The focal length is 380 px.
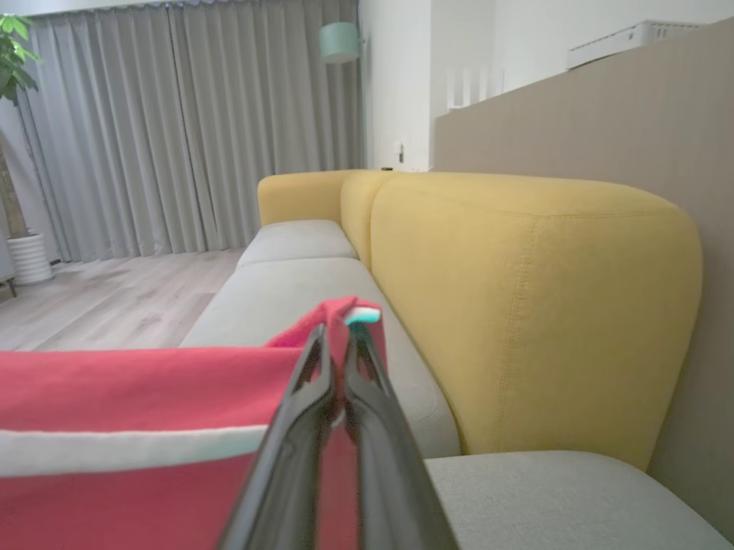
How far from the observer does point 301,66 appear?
327.4 centimetres

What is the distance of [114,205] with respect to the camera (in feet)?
10.709

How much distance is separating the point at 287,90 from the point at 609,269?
3.352 metres

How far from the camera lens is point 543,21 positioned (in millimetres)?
1348

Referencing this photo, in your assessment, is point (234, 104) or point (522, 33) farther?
point (234, 104)

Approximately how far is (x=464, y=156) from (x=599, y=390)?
1.057 metres

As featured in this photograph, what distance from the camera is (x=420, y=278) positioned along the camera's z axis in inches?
34.65

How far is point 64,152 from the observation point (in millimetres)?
3088

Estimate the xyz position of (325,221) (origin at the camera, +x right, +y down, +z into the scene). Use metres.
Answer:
(-0.281, -0.351, 2.545)

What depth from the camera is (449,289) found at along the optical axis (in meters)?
0.702

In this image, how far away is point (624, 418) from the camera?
575 mm

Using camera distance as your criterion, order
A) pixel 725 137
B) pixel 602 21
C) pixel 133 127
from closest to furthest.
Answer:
pixel 725 137, pixel 602 21, pixel 133 127

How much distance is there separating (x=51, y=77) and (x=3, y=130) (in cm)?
57.7

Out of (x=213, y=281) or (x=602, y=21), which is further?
(x=213, y=281)

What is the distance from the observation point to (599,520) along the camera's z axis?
381 mm

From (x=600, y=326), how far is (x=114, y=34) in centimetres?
392.0

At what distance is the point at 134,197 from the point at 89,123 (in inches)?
26.70

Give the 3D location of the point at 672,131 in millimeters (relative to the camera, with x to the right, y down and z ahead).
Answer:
(466, -218, 618)

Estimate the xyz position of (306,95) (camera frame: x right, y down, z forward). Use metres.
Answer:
(-0.528, -1.538, 3.342)

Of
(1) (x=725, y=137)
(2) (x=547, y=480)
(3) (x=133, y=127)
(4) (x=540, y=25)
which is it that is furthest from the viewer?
(3) (x=133, y=127)

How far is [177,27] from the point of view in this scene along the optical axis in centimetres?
303.5

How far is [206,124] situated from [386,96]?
1.692 meters
